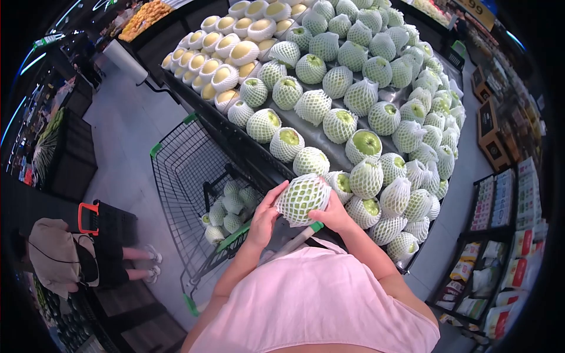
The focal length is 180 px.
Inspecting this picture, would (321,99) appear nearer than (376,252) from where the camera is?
No

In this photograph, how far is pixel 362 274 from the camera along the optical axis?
25.2 cm

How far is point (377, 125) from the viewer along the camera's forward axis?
0.427 m

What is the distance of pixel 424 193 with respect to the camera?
384 mm

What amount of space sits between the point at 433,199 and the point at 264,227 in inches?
19.55

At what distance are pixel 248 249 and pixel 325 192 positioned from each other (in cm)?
19.3

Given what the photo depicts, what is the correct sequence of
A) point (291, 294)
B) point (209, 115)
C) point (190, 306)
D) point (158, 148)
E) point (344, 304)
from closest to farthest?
1. point (344, 304)
2. point (291, 294)
3. point (190, 306)
4. point (209, 115)
5. point (158, 148)

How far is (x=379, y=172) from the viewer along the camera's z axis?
39.0 centimetres

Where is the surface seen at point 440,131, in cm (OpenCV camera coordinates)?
(54.6, -15.2, 41.2)

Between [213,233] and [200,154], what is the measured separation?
527 mm

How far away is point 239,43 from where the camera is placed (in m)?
0.511

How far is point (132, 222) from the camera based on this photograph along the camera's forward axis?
1316 mm

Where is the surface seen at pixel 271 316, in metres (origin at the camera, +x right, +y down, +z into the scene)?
(-0.009, 0.197, 0.200)

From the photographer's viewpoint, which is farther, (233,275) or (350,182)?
(350,182)

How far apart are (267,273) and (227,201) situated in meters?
0.667

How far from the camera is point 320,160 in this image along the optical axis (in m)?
0.463

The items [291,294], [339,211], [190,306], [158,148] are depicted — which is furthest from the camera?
[158,148]

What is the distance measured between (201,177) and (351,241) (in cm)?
98.2

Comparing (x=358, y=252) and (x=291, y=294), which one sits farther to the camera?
(x=358, y=252)

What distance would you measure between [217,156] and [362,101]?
0.921 m

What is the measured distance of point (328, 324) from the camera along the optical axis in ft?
0.549

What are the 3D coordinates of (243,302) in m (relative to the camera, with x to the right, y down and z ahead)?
(-0.056, 0.201, 0.235)

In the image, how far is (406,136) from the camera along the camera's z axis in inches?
15.50
